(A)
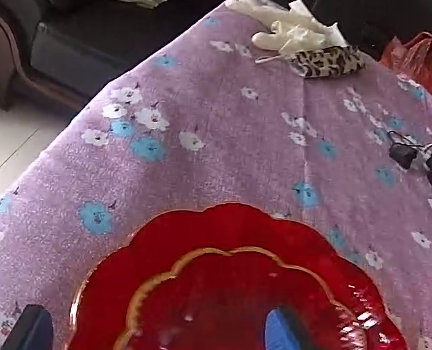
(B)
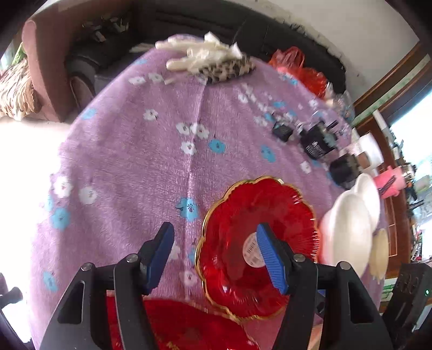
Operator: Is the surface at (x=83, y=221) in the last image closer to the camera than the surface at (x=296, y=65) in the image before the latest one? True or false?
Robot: true
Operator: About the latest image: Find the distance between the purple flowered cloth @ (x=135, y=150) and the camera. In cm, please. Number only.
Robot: 17
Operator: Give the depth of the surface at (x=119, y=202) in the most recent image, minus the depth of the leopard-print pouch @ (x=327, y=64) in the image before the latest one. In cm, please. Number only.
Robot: -39
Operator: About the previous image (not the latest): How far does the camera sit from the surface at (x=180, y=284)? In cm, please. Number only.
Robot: 21
